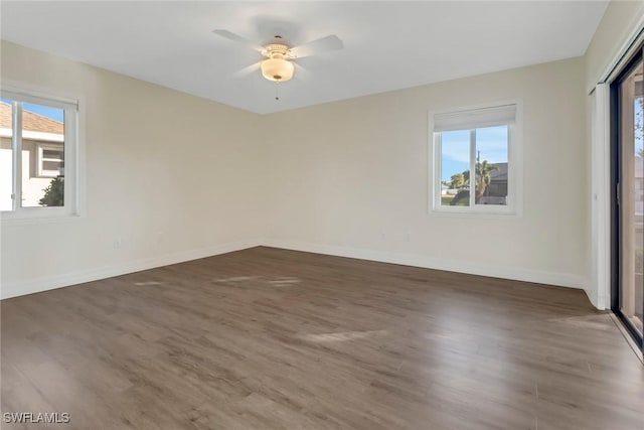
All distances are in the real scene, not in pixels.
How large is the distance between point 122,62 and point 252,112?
8.39ft

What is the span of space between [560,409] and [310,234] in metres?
4.48

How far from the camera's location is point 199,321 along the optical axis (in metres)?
2.69

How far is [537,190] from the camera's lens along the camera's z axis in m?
3.79

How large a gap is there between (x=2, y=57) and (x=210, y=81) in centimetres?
206

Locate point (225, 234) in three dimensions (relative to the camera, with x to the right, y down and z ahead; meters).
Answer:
(-1.71, 0.34, 5.73)

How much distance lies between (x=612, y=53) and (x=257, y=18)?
281 centimetres

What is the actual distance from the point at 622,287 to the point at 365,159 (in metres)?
3.37

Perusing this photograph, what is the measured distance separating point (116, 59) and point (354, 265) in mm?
3947

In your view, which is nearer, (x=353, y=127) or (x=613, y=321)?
(x=613, y=321)

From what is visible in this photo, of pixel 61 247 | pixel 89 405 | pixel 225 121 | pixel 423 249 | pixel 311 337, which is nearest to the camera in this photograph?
pixel 89 405

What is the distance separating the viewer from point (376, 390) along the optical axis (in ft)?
5.77

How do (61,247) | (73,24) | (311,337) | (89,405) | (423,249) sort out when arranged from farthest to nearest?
1. (423,249)
2. (61,247)
3. (73,24)
4. (311,337)
5. (89,405)

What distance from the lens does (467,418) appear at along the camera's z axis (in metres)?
1.54

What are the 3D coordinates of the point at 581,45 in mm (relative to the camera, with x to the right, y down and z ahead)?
(2634, -1718, 3277)

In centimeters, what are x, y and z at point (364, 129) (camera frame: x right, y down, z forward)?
(68, -136, 511)

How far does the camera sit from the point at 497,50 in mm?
3416

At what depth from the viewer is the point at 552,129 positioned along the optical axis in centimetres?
369

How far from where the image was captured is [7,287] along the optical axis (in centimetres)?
327

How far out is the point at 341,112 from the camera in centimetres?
534

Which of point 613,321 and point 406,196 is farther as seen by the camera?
point 406,196

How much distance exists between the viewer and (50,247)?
3.60m
